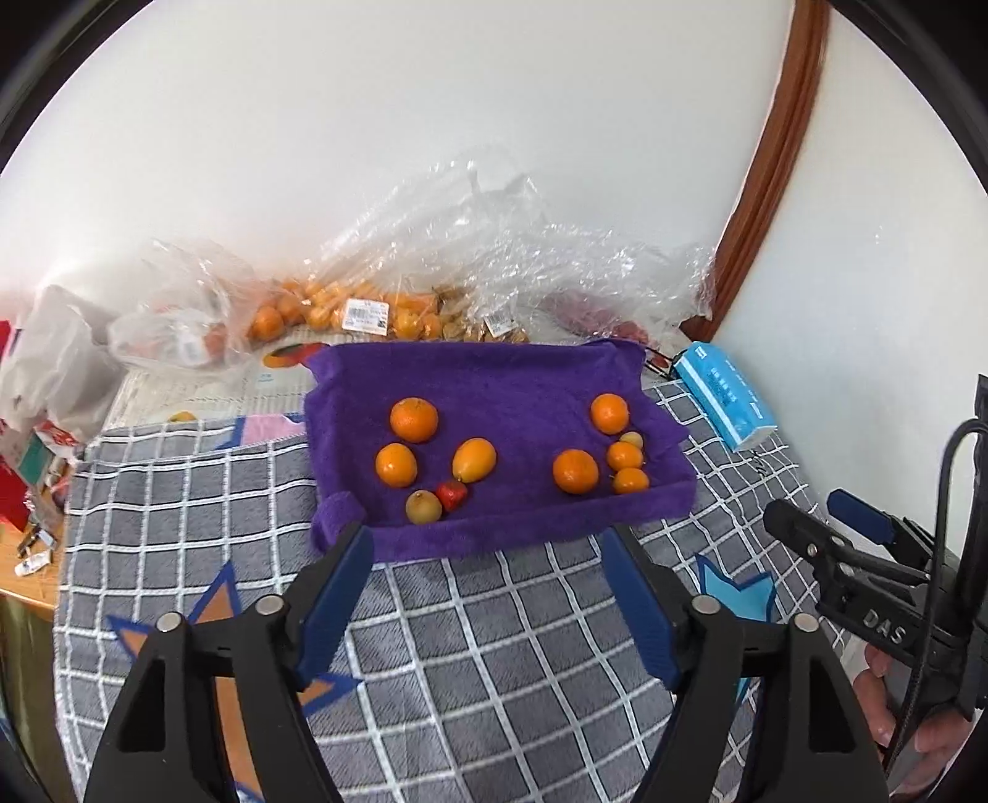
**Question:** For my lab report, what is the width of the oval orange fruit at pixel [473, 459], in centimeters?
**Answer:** Just about 3.6 centimeters.

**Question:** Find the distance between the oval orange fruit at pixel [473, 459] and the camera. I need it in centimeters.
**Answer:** I'd estimate 30.1 centimeters.

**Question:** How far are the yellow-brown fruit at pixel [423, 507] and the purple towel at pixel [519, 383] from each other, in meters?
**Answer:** It comes to 0.202 meters.

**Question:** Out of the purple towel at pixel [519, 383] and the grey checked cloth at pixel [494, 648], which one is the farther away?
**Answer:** I think the purple towel.

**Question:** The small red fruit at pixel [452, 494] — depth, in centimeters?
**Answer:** I'd say 28.0 centimeters.

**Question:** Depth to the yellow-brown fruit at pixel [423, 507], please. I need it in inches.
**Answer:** Roughly 10.4 inches.

